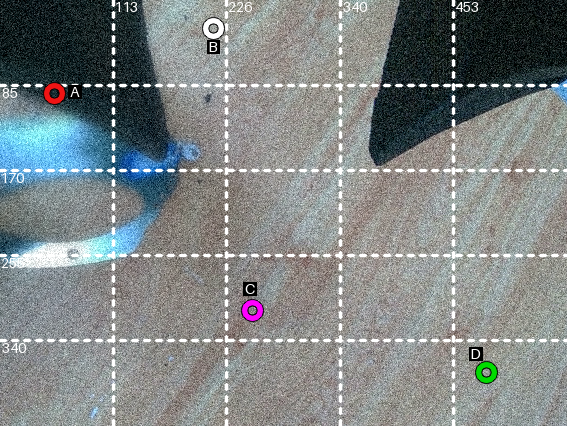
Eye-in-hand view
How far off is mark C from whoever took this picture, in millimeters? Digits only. 349
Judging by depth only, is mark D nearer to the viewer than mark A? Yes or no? no
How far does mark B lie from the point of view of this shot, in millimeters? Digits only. 348
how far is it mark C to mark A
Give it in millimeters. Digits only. 291
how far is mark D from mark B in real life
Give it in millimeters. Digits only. 429
